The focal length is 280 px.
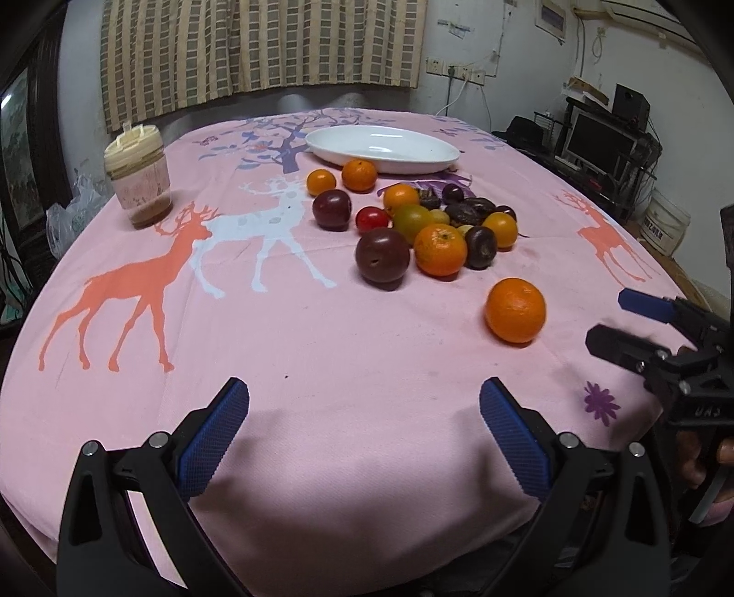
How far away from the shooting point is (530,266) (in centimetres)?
24.2

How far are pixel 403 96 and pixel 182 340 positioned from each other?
1386 mm

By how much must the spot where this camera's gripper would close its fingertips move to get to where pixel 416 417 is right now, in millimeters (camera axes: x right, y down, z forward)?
(28, 25, 7)

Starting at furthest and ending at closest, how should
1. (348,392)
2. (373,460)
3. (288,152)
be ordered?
(288,152) → (348,392) → (373,460)

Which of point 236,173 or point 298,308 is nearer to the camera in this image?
point 298,308

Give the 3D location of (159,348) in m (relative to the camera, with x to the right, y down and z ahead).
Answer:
(-0.141, 0.032, 0.157)

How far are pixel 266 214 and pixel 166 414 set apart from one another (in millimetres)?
222

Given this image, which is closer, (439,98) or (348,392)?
(348,392)

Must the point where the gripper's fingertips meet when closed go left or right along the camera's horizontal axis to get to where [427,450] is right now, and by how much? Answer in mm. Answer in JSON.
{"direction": "right", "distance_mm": 32}

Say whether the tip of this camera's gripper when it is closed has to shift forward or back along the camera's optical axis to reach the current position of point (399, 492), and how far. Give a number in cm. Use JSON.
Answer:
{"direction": "back", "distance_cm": 2.2}

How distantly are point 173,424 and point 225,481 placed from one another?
47 mm

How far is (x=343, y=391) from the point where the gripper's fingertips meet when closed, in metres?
0.03

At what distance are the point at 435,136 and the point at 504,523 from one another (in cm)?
71.7

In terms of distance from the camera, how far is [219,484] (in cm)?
10.4

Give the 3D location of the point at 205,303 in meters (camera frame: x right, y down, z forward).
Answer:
(-0.118, 0.001, 0.188)

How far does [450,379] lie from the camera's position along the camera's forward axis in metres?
0.15

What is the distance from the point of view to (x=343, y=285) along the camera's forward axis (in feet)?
0.69

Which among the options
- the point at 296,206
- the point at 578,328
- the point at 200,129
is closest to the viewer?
the point at 578,328

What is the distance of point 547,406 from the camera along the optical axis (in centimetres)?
13.4

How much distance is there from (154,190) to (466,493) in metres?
0.40

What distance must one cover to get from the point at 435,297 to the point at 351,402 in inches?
4.04

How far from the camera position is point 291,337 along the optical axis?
0.570 ft

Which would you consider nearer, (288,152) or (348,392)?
(348,392)

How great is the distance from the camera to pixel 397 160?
324 mm

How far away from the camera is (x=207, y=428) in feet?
0.24

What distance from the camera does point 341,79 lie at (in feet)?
3.06

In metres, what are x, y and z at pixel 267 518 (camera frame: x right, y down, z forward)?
(-0.044, 0.099, 0.096)
